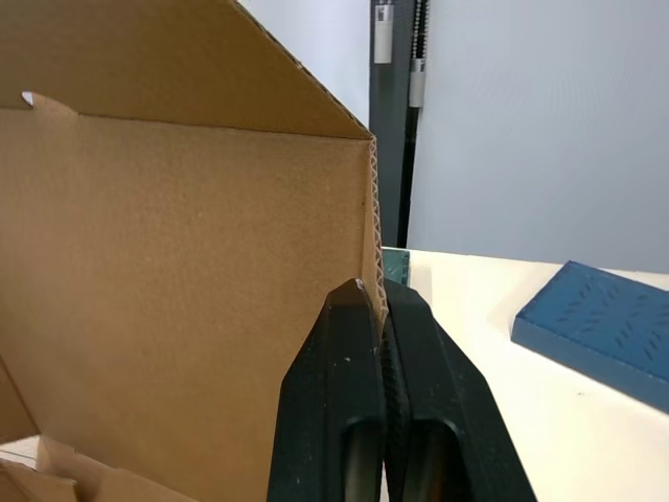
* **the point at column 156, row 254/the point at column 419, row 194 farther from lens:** The point at column 419, row 194
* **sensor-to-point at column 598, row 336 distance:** 0.357 meters
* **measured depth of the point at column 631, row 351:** 0.338 meters
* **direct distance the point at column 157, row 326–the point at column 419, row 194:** 0.695 meters
